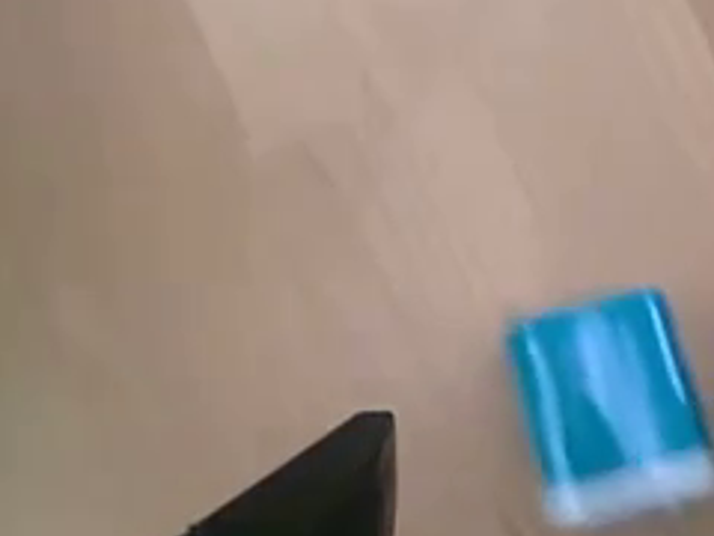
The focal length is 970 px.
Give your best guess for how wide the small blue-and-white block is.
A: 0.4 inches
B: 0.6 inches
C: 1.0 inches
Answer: C
